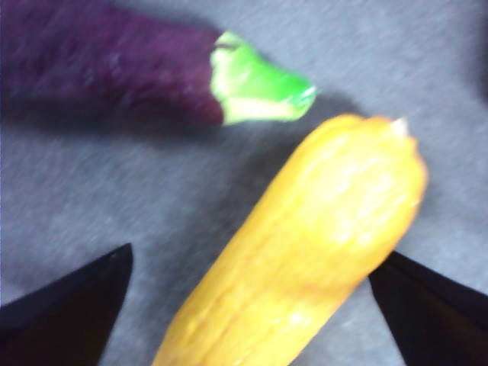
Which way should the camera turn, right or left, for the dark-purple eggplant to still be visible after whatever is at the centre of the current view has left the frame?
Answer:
Left.
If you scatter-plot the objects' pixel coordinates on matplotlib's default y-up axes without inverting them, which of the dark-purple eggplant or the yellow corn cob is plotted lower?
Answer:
The dark-purple eggplant.
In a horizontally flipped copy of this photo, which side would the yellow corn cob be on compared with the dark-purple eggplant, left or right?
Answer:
Left.
